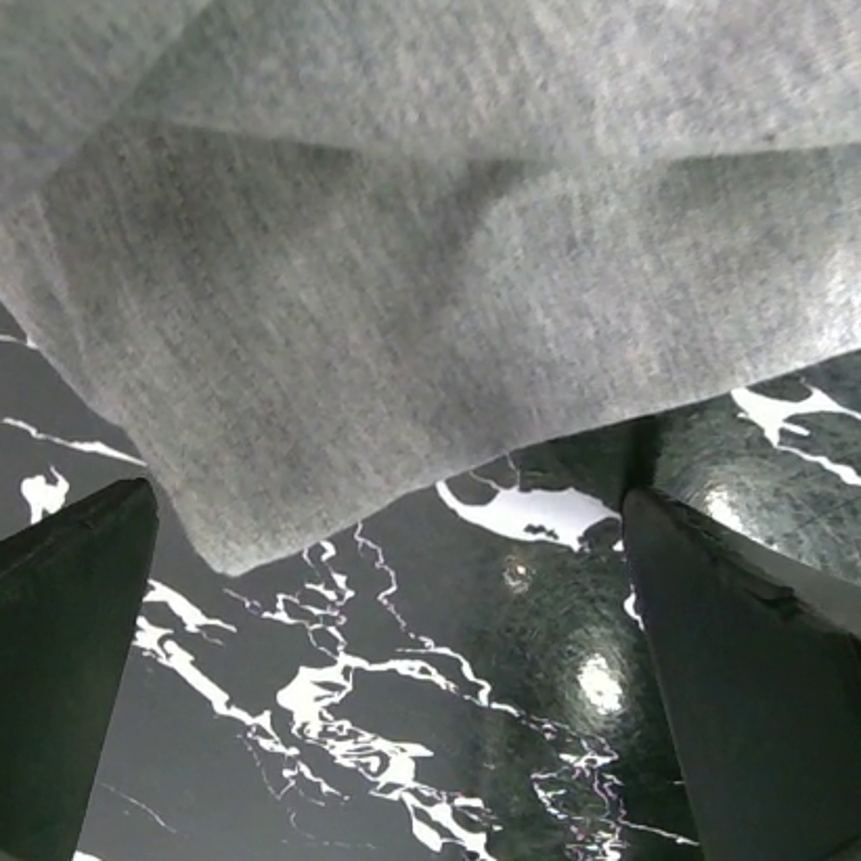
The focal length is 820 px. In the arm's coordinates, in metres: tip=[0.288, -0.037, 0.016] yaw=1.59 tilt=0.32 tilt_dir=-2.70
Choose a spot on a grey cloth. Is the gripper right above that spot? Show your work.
Grey cloth: at (369, 193)
Going straight down, the gripper lands at: (390, 504)
Gap right in the image: about -0.003 m
Gap up in the image: about 0.060 m
Image right, in the arm's axes = (cos(yaw), sin(yaw)) = (cos(1.59), sin(1.59)) = (-0.019, 1.000)
Image up, in the arm's axes = (-sin(yaw), cos(yaw)) = (-1.000, -0.019)
Move = gap right * image right + gap up * image up = -0.003 * (-0.019, 1.000) + 0.060 * (-1.000, -0.019) = (-0.060, -0.004) m
New position = tip + move = (0.288, -0.037) + (-0.060, -0.004) = (0.228, -0.041) m
Length of the move = sqrt((-0.060)^2 + (-0.004)^2) = 0.060 m
Lined up (within 0.02 m)? 0.060 >= 0.02, so no
